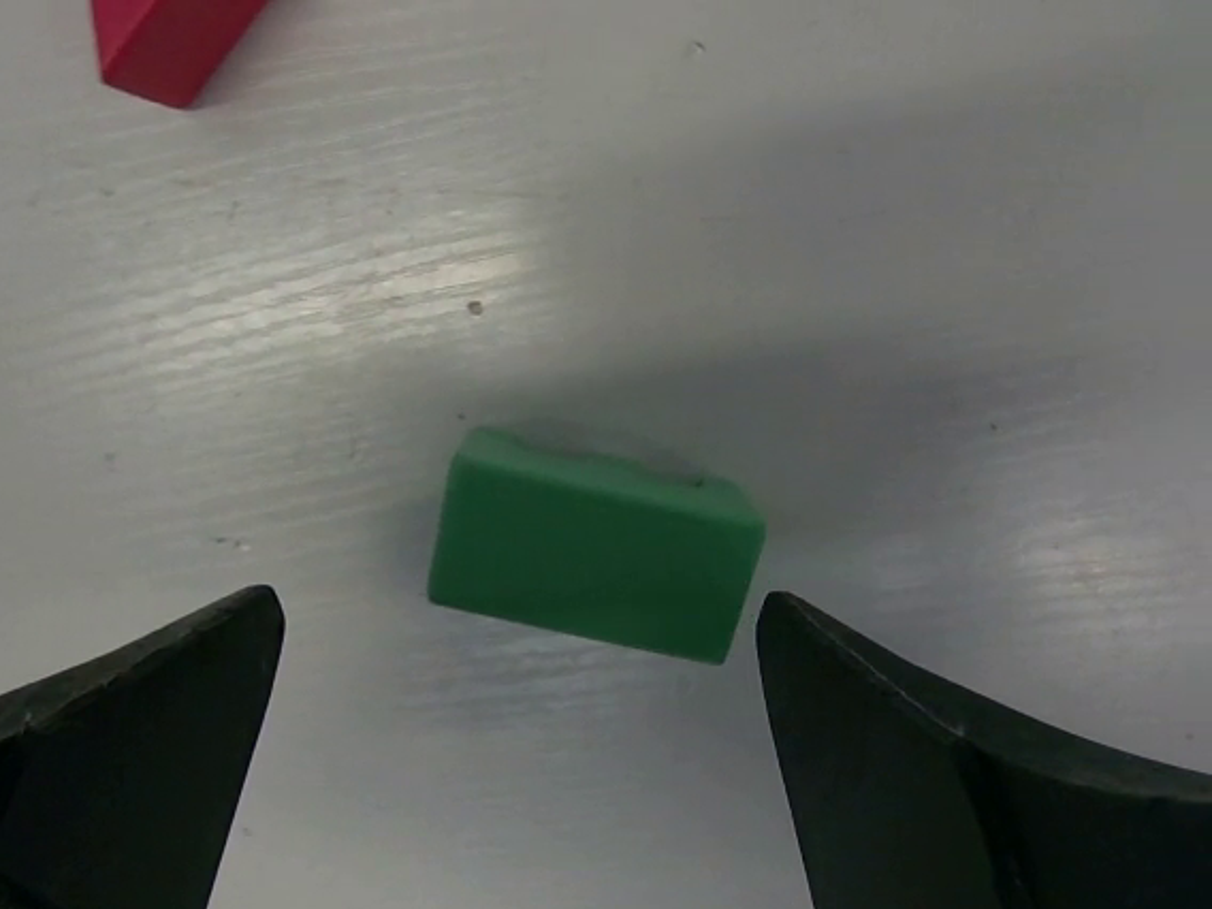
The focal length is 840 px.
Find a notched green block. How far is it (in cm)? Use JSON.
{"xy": [583, 545], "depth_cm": 15.3}
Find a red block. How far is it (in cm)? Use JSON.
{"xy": [161, 48], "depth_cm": 14.3}
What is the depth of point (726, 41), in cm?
15.7
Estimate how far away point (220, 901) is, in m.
0.214
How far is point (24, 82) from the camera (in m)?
0.163
